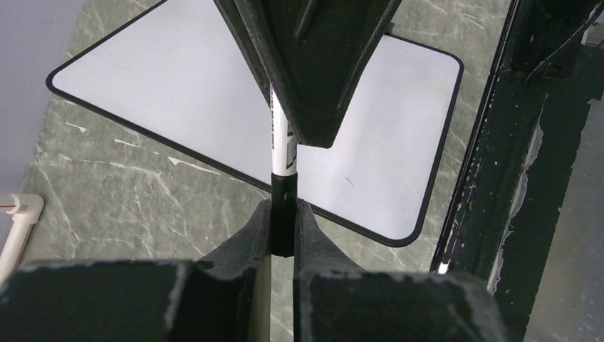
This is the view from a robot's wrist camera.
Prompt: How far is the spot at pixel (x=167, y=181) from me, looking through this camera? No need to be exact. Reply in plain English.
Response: The estimated depth of the spot at pixel (x=167, y=181) from the camera is 0.50m.

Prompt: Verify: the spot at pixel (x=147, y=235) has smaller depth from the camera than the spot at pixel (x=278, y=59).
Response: no

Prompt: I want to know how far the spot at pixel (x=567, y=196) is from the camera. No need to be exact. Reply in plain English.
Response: Relative to the camera, the spot at pixel (x=567, y=196) sits at a depth of 0.39m.

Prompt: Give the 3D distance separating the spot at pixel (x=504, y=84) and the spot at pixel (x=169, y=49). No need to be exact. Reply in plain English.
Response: From the spot at pixel (x=504, y=84) to the spot at pixel (x=169, y=49) it is 0.44m.

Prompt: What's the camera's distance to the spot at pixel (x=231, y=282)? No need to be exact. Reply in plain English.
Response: The photo places the spot at pixel (x=231, y=282) at a depth of 0.06m.

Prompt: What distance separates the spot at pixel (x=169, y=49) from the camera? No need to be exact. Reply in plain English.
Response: The spot at pixel (x=169, y=49) appears at a camera distance of 0.37m.

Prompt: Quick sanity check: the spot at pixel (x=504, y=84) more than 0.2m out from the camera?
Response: yes

